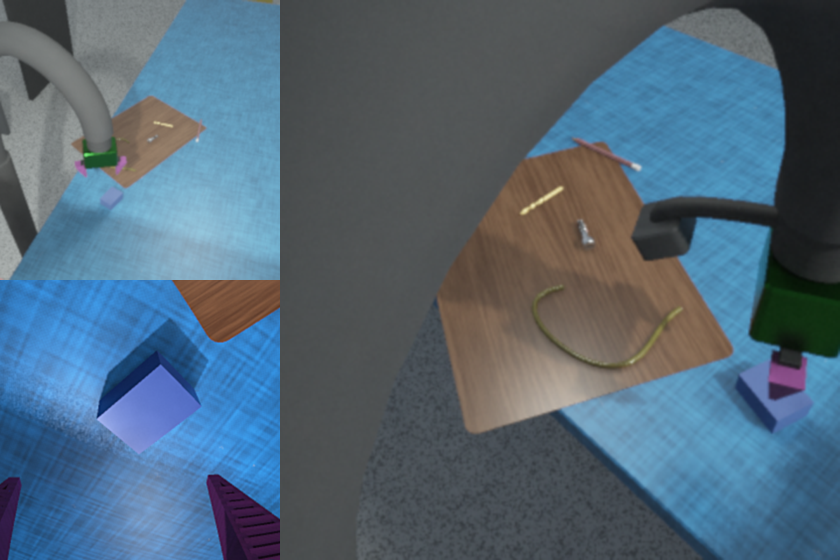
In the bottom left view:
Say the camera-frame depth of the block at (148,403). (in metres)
0.195 m
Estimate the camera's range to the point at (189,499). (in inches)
10.9 in
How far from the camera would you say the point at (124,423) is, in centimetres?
20.2 cm
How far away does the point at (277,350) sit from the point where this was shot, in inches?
8.1 in
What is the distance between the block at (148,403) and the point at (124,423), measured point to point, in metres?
0.020 m
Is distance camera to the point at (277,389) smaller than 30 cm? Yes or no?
yes
